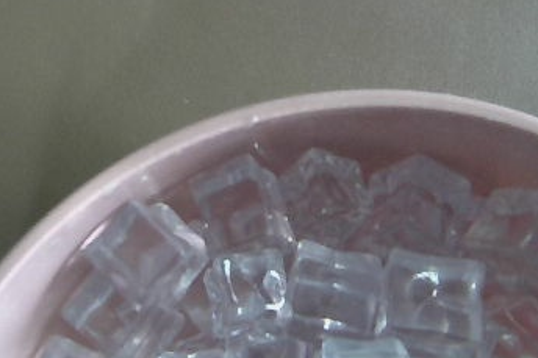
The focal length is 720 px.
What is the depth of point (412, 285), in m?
0.193
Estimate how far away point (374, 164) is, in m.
0.203
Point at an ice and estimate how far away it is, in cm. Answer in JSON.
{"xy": [335, 286], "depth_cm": 19.7}
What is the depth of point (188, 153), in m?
0.162
